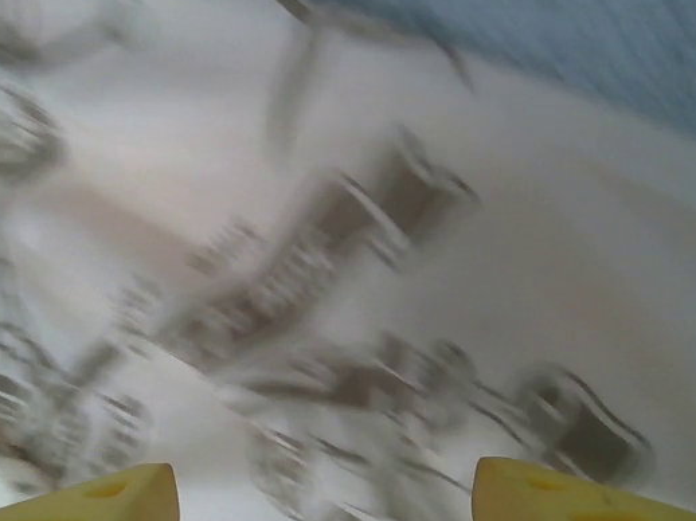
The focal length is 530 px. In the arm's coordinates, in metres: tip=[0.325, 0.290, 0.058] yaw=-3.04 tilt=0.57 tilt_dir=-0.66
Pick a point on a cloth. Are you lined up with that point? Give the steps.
Cloth: pixel (418, 300)
Going straight down, the gripper lands at: (385, 428)
Offset right in the picture ≈ 0.008 m
Offset up in the picture ≈ 0.030 m
Picture right, in the arm's axes = (cos(yaw), sin(yaw)) = (cos(-3.04), sin(-3.04)) = (-0.995, -0.101)
Picture up, in the arm's axes = (-sin(yaw), cos(yaw)) = (0.101, -0.995)
Move = offset right × picture right + offset up × picture up = 0.008 × (-0.995, -0.101) + 0.030 × (0.101, -0.995) = (-0.005, -0.031) m
Target = tip + move = (0.325, 0.290) + (-0.005, -0.031) = (0.320, 0.259) m
Distance to move = √((-0.005)² + (-0.031)²) = 0.031 m
Lined up (within 0.02 m)? 0.031 ≥ 0.02, so no
